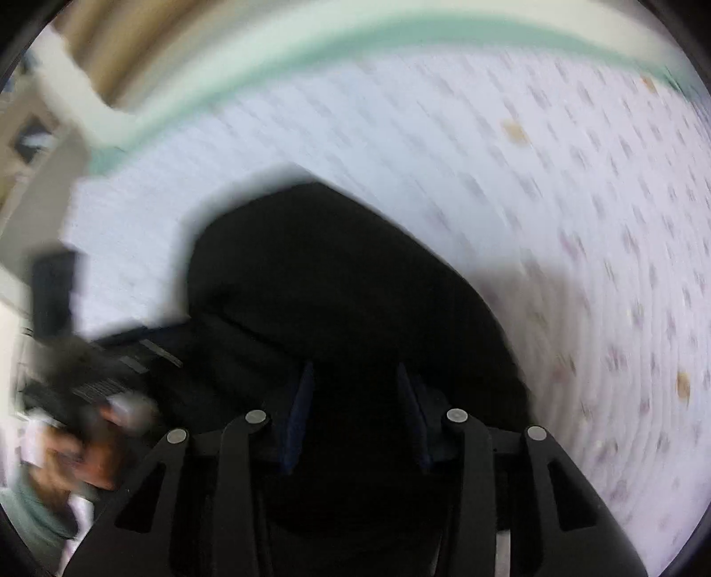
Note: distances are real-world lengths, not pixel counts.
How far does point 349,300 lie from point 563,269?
108 mm

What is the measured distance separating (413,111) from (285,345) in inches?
6.98

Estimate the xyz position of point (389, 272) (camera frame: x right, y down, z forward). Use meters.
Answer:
(0.017, -0.013, 0.126)

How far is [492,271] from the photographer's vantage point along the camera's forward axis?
12.0cm

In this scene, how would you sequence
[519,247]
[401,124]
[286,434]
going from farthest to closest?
[401,124] → [519,247] → [286,434]

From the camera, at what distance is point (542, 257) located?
0.361ft

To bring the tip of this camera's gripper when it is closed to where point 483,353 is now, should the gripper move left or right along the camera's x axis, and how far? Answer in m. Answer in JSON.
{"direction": "right", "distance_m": 0.058}

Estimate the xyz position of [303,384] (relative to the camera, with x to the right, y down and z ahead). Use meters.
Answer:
(-0.018, 0.030, 0.095)

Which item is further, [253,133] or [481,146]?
[253,133]

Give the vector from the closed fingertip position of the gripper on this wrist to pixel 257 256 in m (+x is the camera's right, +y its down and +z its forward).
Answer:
(-0.050, -0.059, 0.005)

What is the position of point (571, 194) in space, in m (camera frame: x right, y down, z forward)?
(0.122, -0.059, 0.108)

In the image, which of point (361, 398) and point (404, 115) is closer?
point (361, 398)

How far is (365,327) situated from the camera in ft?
0.390

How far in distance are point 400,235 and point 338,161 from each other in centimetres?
8.2

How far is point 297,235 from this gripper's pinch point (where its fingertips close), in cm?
7.5

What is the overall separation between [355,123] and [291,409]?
7.69 inches

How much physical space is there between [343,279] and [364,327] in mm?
24

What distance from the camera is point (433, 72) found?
16.0 centimetres

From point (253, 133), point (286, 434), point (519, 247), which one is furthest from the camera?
point (253, 133)

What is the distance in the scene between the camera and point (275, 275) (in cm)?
12.9

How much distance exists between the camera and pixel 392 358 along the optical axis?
0.380ft

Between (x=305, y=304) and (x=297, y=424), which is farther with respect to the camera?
(x=305, y=304)

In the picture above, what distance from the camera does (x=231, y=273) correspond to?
0.136m

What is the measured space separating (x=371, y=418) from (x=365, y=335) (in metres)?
0.038

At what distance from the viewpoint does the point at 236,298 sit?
13.2 cm

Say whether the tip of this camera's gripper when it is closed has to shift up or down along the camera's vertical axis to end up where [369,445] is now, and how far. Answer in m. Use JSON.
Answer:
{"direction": "down", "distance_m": 0.028}

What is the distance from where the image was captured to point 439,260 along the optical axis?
12.9 cm
